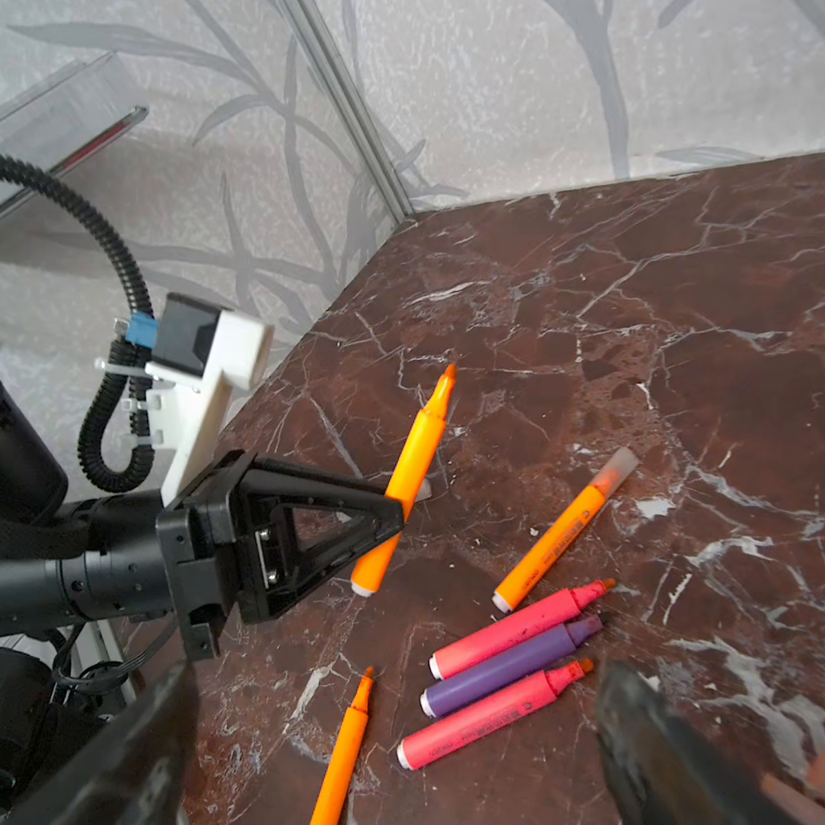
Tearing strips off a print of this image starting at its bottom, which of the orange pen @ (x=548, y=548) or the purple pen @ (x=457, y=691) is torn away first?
the purple pen
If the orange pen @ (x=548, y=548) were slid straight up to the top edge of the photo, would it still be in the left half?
no
